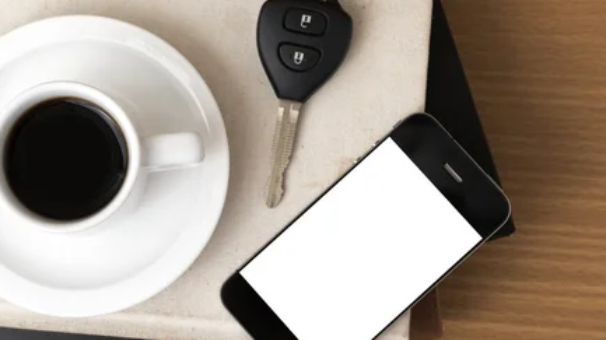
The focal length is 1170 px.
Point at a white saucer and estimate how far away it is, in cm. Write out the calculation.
Location: (100, 248)
Endpoints: (41, 312), (116, 21)
Apparent size = √((116 - 41)² + (312 - 21)²) = 301 px
Physical size ≈ 12.0 cm
Depth = focal length × physical size / apparent size = 1170 × 12.0 / 301 = 46.6 cm
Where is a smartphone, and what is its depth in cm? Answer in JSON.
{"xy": [364, 251], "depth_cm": 49.7}
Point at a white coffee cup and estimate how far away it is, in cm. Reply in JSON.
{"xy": [132, 140], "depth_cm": 43.1}
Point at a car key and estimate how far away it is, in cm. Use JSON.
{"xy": [298, 62], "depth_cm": 48.0}
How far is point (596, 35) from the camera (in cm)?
56.2
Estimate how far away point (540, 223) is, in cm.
56.2
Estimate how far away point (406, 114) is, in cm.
48.9
